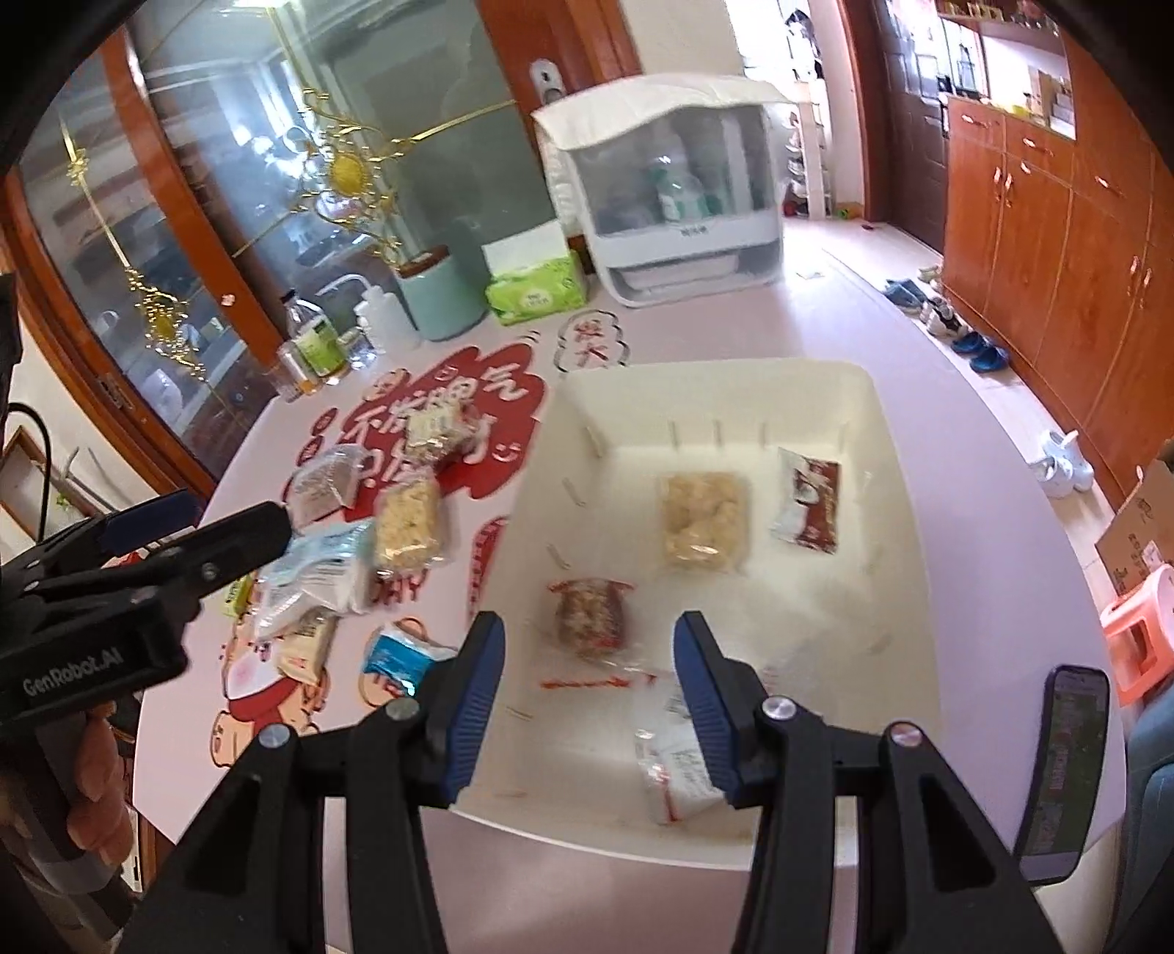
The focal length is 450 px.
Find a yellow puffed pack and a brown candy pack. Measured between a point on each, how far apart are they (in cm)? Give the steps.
Yellow puffed pack: at (705, 522), depth ≈ 30.4 cm
Brown candy pack: at (591, 617), depth ≈ 27.7 cm
Difference across the image ≈ 9.9 cm
Depth difference = 30.4 - 27.7 = 2.7 cm
Distance = sqrt(difference across the image^2 + depth difference^2) = sqrt(9.9^2 + 2.7^2) = 10.3 cm
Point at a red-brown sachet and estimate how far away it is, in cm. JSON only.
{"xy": [808, 500], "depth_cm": 29.8}
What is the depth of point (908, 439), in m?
0.323
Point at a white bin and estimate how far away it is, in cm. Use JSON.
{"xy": [866, 412], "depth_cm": 27.5}
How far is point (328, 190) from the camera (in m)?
0.512
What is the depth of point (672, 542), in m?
0.304
